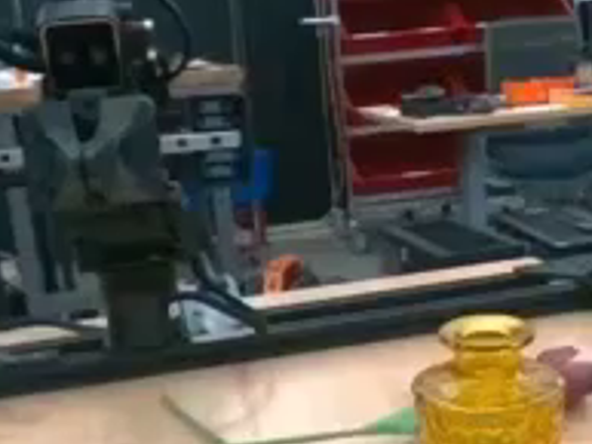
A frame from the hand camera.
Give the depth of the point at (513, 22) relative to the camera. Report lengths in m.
3.859 m
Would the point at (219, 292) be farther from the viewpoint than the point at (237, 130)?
Yes
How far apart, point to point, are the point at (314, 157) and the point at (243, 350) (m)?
3.692 m
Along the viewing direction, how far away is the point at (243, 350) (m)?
0.751 m
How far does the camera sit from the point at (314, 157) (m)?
4.422 m
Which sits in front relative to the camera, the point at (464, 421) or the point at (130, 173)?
The point at (464, 421)
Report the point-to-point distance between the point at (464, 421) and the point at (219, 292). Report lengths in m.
0.379 m
